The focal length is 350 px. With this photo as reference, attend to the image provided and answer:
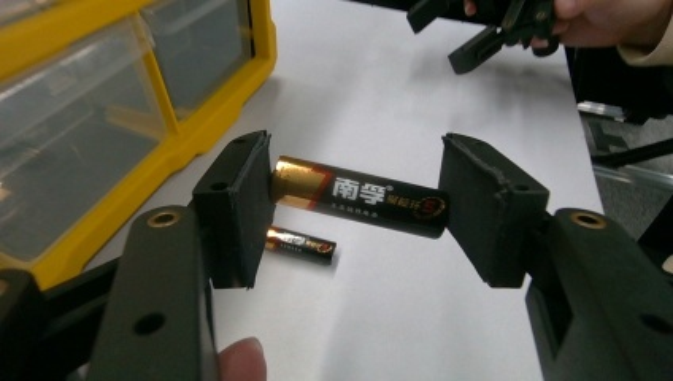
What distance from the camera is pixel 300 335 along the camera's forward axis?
0.586ft

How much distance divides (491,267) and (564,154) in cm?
26.4

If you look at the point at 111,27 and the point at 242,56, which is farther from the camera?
the point at 242,56

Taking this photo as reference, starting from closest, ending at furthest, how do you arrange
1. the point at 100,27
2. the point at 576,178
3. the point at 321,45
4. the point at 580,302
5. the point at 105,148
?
1. the point at 580,302
2. the point at 100,27
3. the point at 105,148
4. the point at 576,178
5. the point at 321,45

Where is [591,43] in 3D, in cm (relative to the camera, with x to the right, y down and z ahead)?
(24.8, -14.3, 33.2)

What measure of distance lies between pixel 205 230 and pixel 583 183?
0.296 meters

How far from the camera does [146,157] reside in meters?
0.223

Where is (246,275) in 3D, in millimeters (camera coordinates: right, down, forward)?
(-22, 21, 86)

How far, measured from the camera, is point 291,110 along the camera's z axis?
0.307 meters

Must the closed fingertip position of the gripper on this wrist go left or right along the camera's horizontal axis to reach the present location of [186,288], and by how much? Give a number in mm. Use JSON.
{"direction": "left", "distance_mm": 30}

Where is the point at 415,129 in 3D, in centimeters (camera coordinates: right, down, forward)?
(6.9, -5.4, 30.2)

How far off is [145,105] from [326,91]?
0.169 m

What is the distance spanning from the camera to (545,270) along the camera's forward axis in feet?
0.243

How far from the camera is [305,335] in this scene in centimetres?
17.9

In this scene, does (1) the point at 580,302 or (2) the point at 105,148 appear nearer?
(1) the point at 580,302

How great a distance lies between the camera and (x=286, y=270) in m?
0.203

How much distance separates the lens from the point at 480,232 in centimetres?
8.9

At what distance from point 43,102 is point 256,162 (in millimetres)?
114

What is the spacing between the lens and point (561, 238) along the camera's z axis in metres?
0.069

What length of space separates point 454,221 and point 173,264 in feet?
0.251

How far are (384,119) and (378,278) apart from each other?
0.157 metres

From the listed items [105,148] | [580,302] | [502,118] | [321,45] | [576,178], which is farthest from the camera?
[321,45]

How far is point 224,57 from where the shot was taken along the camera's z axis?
10.87 inches

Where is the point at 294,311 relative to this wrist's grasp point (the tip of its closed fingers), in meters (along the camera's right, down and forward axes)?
(-0.027, 0.071, 0.079)

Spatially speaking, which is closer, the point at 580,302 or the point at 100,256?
the point at 580,302

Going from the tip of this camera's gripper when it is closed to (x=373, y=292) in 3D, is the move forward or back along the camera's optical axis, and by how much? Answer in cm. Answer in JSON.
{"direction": "forward", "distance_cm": 9.0}

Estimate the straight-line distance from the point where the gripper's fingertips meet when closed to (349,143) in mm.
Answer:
178
